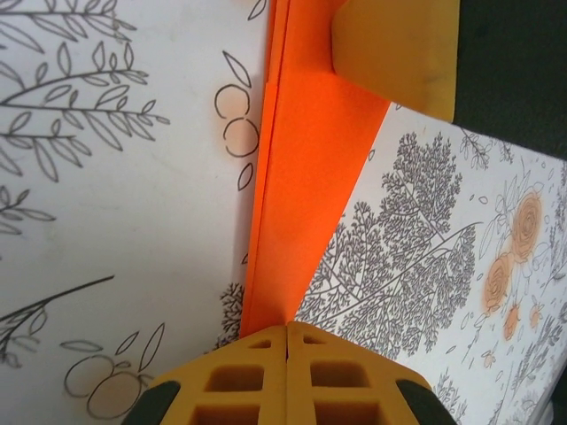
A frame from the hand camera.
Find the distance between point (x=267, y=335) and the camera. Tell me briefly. About 0.084 meters.
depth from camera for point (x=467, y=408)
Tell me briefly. Roughly 0.177 meters.
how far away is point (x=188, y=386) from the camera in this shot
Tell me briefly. Roughly 0.062 meters.
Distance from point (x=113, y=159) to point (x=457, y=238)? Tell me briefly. Looks like 0.137 meters.
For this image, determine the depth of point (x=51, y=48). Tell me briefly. Point (x=51, y=48) sits about 0.058 meters away.
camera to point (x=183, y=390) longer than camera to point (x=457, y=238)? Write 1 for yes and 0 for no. 0
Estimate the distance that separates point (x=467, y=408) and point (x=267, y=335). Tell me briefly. roughly 0.154 meters
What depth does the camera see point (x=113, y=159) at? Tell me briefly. About 0.066 meters.
